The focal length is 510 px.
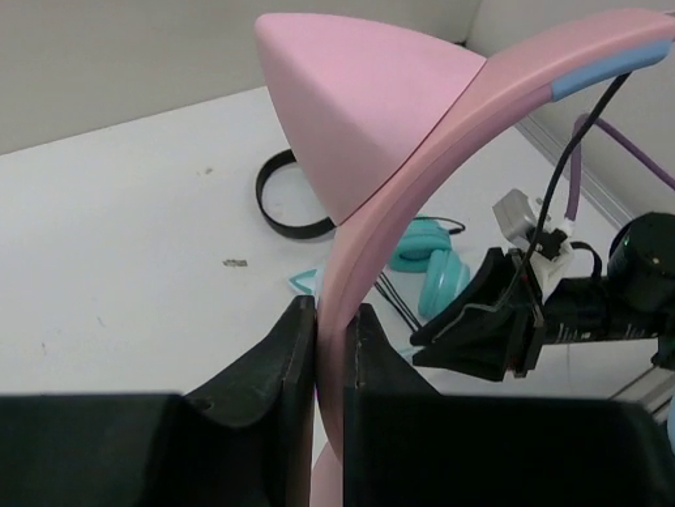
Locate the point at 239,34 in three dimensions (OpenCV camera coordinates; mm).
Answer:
(-147, -329, 775)

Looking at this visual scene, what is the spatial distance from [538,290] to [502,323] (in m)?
0.04

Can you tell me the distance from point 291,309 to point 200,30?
712mm

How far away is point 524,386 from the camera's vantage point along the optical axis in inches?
24.51

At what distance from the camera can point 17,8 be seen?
597 mm

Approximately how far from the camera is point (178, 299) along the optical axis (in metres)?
0.64

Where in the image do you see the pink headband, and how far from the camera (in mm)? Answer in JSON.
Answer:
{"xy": [460, 105], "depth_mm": 105}

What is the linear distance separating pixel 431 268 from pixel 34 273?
48.7 cm

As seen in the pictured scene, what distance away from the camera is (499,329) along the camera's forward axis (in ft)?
1.33

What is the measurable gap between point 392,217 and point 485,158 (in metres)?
0.78

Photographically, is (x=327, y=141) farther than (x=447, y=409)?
Yes

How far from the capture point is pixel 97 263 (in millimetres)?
656

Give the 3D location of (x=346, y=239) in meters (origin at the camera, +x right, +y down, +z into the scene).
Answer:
(0.002, -0.003, 0.120)

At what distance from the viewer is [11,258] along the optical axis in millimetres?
646

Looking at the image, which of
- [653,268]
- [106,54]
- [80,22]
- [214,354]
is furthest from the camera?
[106,54]

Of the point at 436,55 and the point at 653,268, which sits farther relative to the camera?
the point at 653,268

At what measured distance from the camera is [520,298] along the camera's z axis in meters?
0.38

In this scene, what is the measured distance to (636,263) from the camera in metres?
0.36
